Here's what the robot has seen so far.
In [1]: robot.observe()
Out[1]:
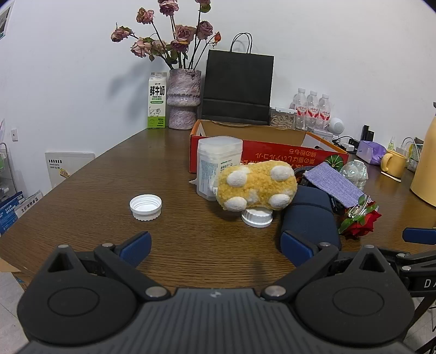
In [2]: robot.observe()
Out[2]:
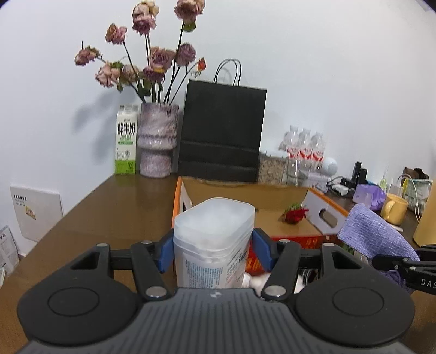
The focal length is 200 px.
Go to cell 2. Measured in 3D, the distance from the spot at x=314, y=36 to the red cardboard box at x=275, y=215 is 76.9 cm.
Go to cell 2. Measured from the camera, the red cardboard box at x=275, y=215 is 46.9 cm away.
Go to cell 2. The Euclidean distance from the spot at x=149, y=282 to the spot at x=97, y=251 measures 3.9 cm.
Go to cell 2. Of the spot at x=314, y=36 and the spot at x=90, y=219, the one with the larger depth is the spot at x=314, y=36.
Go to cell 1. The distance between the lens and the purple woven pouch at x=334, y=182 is 31.2 cm.
